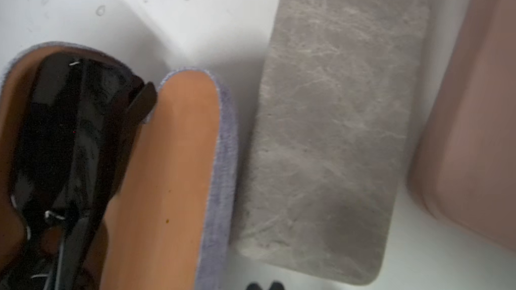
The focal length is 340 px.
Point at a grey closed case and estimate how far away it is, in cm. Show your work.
Pixel: (341, 78)
Edges: (264, 67), (413, 96)
Size in pixels = √((413 − 264)² + (96 − 67)²) = 152 px
True size ≈ 6.4 cm
Distance from the camera = focal length × true size / size in pixels = 340 × 6.4 / 152 = 14.3 cm
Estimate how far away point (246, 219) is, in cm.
13.8
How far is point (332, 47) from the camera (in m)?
0.146
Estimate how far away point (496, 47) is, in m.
0.152
